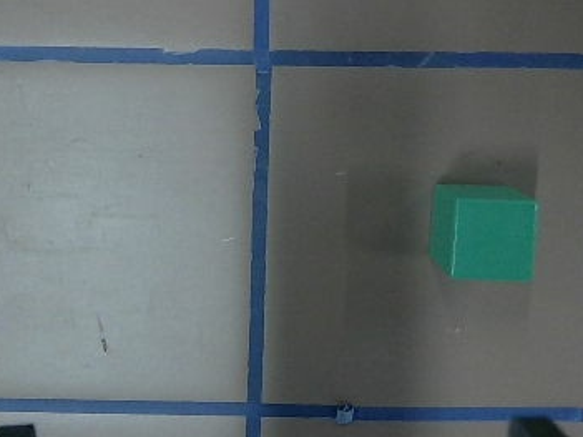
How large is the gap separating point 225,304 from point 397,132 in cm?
16.2

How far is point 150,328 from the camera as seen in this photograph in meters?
0.52

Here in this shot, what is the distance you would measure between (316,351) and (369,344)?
1.42 inches

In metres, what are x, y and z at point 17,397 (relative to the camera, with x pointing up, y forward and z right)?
(-0.124, 0.524, -0.189)

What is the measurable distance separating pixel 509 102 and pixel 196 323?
0.25 metres

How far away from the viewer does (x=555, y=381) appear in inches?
21.79

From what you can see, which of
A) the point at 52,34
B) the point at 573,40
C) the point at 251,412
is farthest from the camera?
the point at 251,412

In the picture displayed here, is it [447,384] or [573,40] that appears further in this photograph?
[447,384]

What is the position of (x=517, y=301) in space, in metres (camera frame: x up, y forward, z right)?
(-0.055, 0.538, 0.149)

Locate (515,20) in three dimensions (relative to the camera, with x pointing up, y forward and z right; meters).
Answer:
(0.125, 0.493, 0.141)

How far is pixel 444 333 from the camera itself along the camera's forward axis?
0.54 meters

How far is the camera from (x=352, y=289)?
0.53 meters

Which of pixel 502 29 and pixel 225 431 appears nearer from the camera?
pixel 502 29

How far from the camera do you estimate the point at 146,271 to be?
511 mm

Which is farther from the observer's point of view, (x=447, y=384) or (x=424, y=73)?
(x=447, y=384)

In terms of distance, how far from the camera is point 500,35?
49.5 cm

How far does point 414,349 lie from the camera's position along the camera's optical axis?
0.54 m

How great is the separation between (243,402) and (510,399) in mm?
182

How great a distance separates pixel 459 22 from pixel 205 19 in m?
0.16

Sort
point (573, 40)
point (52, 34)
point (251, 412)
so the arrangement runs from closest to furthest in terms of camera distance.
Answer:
point (52, 34) < point (573, 40) < point (251, 412)

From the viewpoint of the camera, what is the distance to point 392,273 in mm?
526

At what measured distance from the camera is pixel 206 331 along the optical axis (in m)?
0.52

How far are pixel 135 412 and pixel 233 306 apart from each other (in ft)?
0.34
